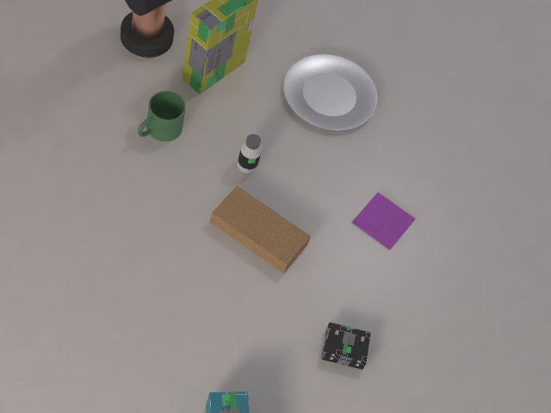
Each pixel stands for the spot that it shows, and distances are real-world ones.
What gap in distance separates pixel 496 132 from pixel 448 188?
21.0 cm

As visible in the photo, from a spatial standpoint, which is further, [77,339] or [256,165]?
[256,165]

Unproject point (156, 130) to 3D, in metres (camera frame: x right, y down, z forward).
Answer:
(-0.250, -0.160, 2.172)

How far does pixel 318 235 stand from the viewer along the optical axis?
2.14 meters

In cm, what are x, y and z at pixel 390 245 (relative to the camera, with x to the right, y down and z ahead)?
(23.8, 8.1, 214.9)

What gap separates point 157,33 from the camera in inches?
90.01

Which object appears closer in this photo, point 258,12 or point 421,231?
point 421,231

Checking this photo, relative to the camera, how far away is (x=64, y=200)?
2.08 m

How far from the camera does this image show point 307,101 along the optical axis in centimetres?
231.5

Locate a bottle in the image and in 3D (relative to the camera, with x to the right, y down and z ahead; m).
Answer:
[250, 154], at (-0.052, -0.107, 2.136)

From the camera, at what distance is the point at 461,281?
7.013 feet

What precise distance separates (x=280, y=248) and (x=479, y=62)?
0.76 m

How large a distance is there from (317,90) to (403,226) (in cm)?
38.3

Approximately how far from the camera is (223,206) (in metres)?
2.10

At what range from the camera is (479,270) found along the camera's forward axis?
7.084 feet

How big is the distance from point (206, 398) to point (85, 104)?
705 mm

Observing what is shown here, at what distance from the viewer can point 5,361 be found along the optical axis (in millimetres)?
1888
